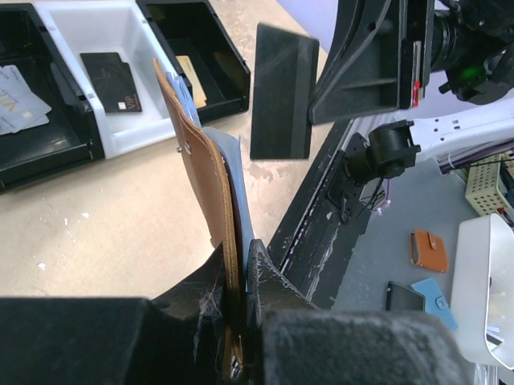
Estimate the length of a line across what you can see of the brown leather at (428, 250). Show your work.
True span ~ 8.1 cm
Opposite edges: (428, 232), (428, 269)
Span in pixels = 269 - 232 = 37 px
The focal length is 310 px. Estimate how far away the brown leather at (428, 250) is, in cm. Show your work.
Distance = focal length * true span / span in pixels = 310 * 8.1 / 37 = 67.9 cm
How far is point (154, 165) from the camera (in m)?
0.443
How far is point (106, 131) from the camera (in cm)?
36.7
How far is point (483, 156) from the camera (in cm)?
76.2
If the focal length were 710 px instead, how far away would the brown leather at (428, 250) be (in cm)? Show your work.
Distance = focal length * true span / span in pixels = 710 * 8.1 / 37 = 155.4 cm
